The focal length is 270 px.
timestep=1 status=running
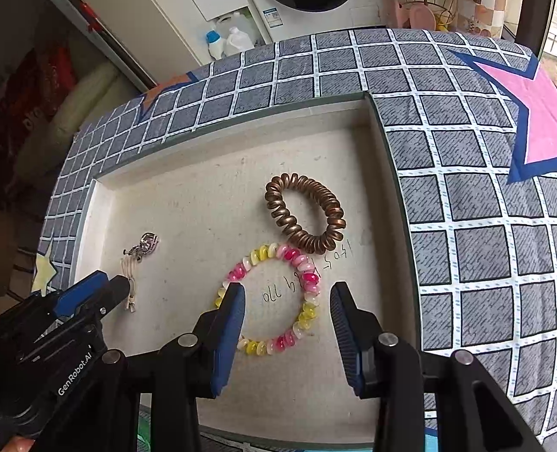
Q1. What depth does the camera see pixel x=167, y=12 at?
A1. Pixel x=167, y=12 sits about 28.0in away.

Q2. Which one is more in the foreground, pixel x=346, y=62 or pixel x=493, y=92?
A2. Pixel x=493, y=92 sits closer.

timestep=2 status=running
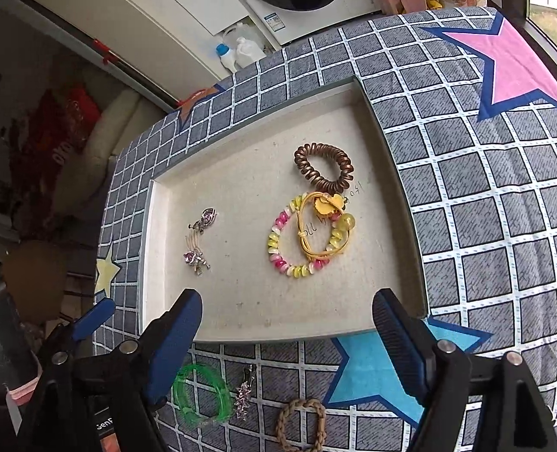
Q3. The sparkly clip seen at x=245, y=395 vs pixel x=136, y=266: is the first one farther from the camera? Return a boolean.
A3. False

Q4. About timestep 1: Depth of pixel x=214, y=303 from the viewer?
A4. I'd say 6.9in.

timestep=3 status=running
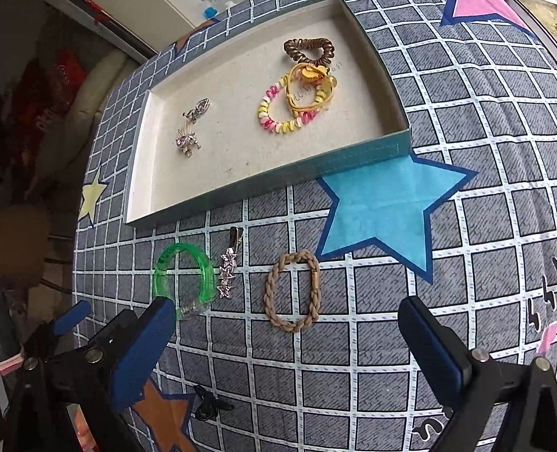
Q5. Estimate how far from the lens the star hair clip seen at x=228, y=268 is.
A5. Around 8.7in.

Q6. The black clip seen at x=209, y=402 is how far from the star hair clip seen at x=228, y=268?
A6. They're about 5.2in apart.

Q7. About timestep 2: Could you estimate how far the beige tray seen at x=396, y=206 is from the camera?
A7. Depth: 7.4in.

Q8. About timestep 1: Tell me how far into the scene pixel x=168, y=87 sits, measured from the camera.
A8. It's 12.0in away.

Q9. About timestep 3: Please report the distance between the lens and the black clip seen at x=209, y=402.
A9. Somewhere near 7.8in.

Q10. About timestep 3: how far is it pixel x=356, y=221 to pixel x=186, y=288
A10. Looks like 6.7in.

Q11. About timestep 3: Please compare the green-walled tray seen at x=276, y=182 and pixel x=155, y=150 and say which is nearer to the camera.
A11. The green-walled tray seen at x=276, y=182 is in front.

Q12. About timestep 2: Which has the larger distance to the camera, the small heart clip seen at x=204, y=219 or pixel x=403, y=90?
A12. That would be the small heart clip seen at x=204, y=219.

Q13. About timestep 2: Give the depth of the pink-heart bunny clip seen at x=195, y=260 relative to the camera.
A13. I'd say 10.7in.

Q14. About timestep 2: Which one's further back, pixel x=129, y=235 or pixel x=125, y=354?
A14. It would be pixel x=129, y=235.

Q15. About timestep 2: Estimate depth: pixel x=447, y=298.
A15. The camera is 6.1in from pixel x=447, y=298.

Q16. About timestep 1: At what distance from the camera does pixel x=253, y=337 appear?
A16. It's roughly 6.2in from the lens.

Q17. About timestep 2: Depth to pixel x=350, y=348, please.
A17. Approximately 7.1in.

